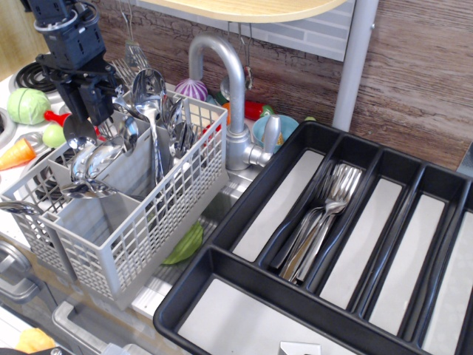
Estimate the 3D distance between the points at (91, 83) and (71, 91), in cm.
4.2
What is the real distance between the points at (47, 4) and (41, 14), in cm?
1.2
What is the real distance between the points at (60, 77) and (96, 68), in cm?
5.2
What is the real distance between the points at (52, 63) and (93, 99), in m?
0.056
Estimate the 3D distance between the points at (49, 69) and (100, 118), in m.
0.077
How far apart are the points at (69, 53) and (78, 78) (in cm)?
3.9
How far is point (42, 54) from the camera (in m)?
0.468
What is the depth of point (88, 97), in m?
0.450
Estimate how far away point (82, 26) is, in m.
0.428
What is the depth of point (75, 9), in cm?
43.1
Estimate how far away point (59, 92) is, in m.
0.467
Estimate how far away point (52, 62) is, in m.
0.452
